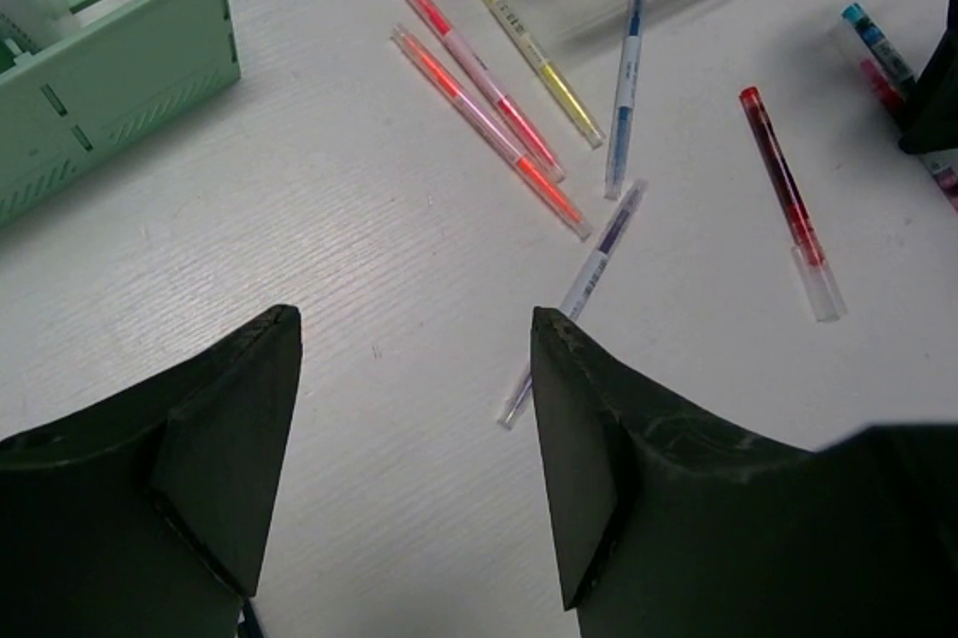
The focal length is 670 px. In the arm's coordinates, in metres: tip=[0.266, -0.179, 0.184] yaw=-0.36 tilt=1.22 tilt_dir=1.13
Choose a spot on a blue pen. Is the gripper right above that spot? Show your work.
Blue pen: at (630, 50)
Where the gripper would land: (348, 400)
Offset right in the picture: about 0.155 m
Offset up in the picture: about 0.205 m
Picture right, in the arm's axes = (cos(yaw), sin(yaw)) = (cos(-0.36), sin(-0.36)) = (0.936, -0.352)
Picture up, in the arm's axes = (-sin(yaw), cos(yaw)) = (0.352, 0.936)
Move = offset right * picture right + offset up * picture up = 0.155 * (0.936, -0.352) + 0.205 * (0.352, 0.936) = (0.217, 0.137) m
Goal = tip + move = (0.266, -0.179) + (0.217, 0.137) = (0.483, -0.042) m
Distance to move = sqrt(0.217^2 + 0.137^2) = 0.257 m
Lined up (within 0.02 m)? 0.257 >= 0.02, so no
